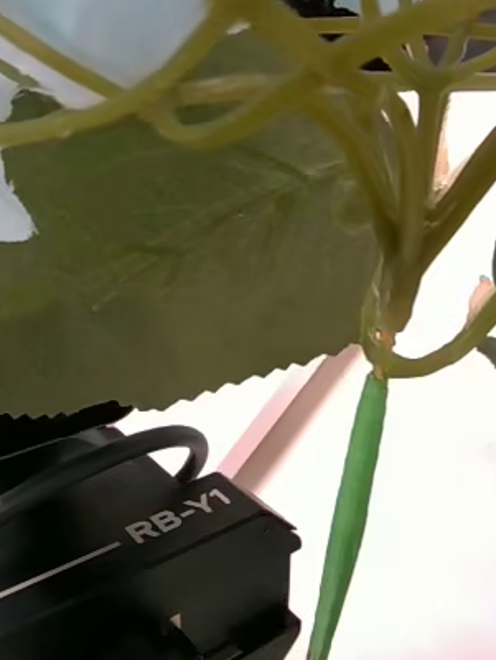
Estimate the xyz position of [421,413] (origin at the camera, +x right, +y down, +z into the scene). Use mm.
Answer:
(124, 60, 482)

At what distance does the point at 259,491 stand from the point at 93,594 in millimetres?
411

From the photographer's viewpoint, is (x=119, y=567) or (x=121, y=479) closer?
(x=119, y=567)

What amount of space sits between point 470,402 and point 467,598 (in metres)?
0.128

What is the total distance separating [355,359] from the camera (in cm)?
55.1

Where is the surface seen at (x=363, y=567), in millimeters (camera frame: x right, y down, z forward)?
(76, 157, 447)

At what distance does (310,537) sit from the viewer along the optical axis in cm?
48.5

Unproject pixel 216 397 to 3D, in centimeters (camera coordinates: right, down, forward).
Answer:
(-3.1, 6.5, 63.6)

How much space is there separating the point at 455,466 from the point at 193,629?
0.316 metres

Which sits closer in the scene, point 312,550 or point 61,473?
point 61,473

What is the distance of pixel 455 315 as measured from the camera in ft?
1.669

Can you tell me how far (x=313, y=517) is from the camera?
0.493m

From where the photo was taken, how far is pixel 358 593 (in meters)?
0.439

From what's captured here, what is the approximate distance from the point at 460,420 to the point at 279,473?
153 millimetres

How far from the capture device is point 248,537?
0.164 m

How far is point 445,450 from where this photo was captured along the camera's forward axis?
454 mm

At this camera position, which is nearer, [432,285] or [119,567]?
[119,567]

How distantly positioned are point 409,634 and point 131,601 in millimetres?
309

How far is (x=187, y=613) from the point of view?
0.160 meters

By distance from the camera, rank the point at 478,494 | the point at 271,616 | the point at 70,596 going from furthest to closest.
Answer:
1. the point at 478,494
2. the point at 271,616
3. the point at 70,596

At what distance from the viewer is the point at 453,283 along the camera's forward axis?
1.728 ft

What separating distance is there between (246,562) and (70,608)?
48 millimetres

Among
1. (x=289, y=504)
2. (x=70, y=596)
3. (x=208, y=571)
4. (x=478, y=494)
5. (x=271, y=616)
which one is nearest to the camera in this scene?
(x=70, y=596)
